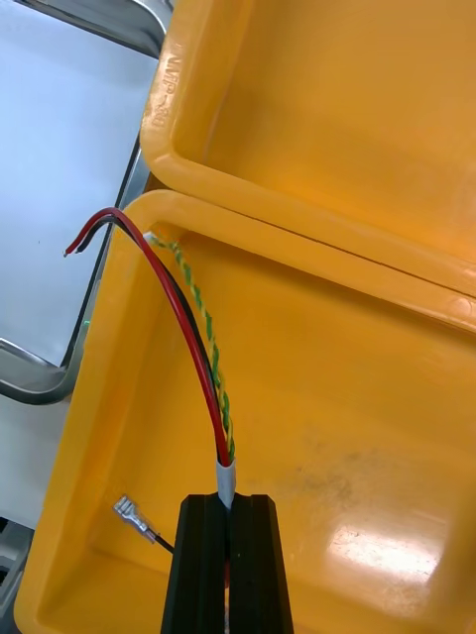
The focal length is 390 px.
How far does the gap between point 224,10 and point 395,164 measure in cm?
12.6

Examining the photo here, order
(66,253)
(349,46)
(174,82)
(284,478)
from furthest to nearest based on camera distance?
(284,478) → (66,253) → (349,46) → (174,82)

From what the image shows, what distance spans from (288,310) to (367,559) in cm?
20.3

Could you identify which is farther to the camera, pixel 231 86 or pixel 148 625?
pixel 148 625

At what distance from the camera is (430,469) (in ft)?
0.900

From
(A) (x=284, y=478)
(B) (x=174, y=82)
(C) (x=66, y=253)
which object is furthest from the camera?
(A) (x=284, y=478)

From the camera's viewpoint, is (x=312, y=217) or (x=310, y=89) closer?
(x=312, y=217)

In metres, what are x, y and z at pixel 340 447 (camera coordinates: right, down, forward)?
(0.079, 0.093, 0.277)

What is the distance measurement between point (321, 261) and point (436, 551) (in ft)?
0.824

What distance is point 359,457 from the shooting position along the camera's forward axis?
27.7 cm

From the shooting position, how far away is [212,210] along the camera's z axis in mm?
186

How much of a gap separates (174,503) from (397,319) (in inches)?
8.40

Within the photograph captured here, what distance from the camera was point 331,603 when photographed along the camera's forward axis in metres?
0.306

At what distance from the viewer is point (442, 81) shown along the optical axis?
222 mm

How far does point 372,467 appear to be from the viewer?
27.8 cm

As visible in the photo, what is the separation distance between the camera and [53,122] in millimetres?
246

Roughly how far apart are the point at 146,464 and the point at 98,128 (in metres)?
0.236

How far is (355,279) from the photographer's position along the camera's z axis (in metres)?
0.188

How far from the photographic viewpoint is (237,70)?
0.759 feet

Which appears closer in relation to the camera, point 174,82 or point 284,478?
point 174,82

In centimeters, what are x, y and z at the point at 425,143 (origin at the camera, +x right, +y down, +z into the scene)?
(11.6, -10.3, 23.0)

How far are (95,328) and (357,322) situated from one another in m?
0.163

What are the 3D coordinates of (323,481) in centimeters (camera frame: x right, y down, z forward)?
(6.9, 12.0, 28.4)
